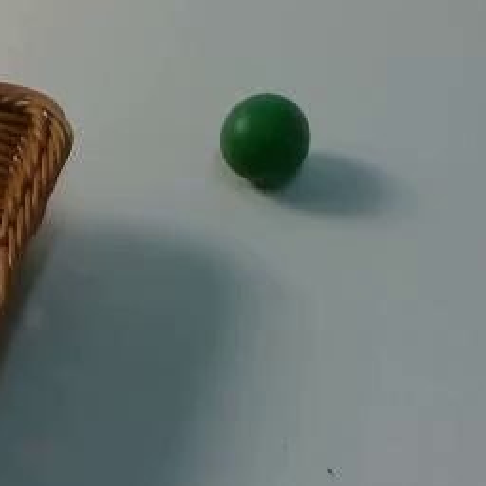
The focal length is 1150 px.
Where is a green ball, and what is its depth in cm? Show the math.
Pixel: (264, 133)
Edges: (240, 176), (290, 101)
Span in pixels = √((290 - 240)² + (176 - 101)²) = 90 px
Real span ≈ 4.2 cm
Depth = focal length × real span / span in pixels = 1150 × 4.2 / 90 = 53.7 cm
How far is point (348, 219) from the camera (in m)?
0.554
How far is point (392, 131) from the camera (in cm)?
59.4
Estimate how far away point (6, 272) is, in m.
0.466
